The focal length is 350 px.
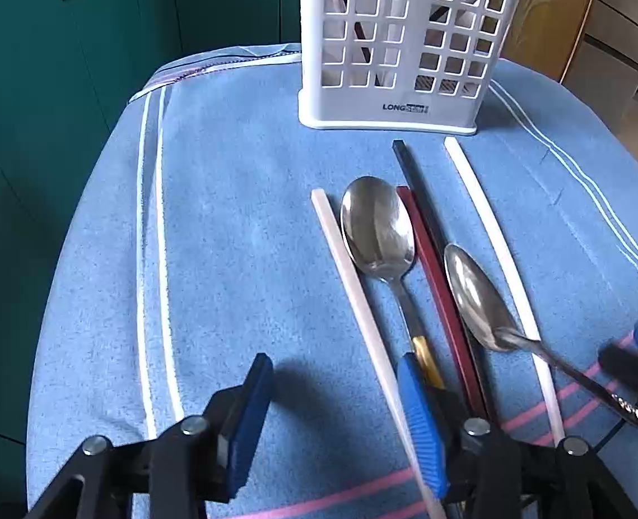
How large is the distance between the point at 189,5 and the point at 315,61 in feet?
4.455

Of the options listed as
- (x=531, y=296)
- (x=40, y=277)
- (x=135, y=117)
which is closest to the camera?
(x=531, y=296)

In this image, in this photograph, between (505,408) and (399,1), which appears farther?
(399,1)

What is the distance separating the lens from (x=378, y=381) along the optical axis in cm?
12.9

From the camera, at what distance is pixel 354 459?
0.363 feet

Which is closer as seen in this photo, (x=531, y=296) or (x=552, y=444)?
(x=552, y=444)

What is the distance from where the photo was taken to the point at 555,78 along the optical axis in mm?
800

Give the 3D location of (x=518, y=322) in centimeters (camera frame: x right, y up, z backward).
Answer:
(9.7, -3.0, -14.6)

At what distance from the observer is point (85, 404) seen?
11.5cm

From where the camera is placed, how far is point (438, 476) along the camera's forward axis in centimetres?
6.0

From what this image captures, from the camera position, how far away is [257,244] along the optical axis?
0.169 m

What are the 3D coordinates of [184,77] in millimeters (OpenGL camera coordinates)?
(-131, 175, -280)

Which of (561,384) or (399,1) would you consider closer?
(561,384)

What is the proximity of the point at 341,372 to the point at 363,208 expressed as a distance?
78 millimetres

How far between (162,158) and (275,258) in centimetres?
11.7

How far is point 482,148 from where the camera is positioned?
229 millimetres

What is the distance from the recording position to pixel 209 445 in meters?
0.071

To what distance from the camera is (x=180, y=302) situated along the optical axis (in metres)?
0.147

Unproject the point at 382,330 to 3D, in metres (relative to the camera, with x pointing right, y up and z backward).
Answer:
(0.027, -0.030, -0.143)

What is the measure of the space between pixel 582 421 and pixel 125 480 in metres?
0.181

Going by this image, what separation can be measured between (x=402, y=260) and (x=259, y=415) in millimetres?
99

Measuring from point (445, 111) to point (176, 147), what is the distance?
0.631ft

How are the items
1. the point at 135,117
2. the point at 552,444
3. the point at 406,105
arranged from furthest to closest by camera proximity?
the point at 135,117 → the point at 406,105 → the point at 552,444
